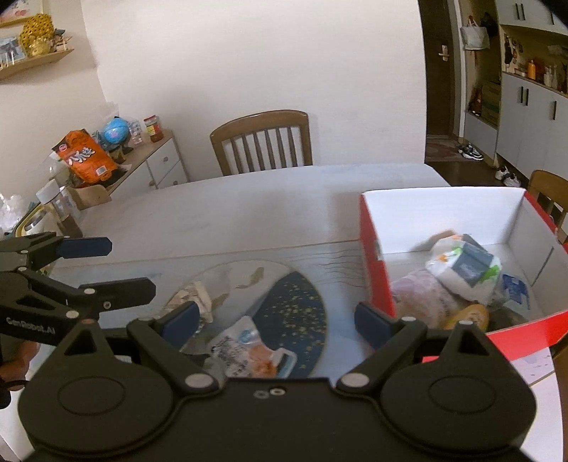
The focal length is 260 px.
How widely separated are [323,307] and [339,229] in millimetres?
160

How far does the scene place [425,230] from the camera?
1.111 ft

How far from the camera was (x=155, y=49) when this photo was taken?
0.918m

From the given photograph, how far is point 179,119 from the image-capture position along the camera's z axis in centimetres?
117.2

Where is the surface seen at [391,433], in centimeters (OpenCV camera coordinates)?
(2.2, 3.7, 3.9)

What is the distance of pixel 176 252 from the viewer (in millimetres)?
478

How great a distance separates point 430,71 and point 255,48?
2.243m

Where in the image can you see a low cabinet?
(156, 167)

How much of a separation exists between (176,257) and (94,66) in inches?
52.91

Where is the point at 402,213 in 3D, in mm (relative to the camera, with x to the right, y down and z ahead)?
(167, -40, 326)

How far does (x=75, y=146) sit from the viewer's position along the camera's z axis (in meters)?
0.643

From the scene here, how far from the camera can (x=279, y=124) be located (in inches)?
44.01

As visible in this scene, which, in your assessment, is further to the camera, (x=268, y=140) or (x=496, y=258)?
(x=268, y=140)

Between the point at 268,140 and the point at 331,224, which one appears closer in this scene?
the point at 331,224

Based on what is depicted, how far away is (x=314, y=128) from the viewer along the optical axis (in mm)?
1178

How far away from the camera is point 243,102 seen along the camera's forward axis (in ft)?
3.657

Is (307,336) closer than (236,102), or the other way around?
(307,336)

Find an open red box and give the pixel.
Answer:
[376, 269]

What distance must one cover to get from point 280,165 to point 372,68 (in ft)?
2.188

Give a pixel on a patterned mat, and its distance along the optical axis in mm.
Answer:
(295, 301), 346 mm

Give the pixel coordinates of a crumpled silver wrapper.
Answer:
[194, 298]
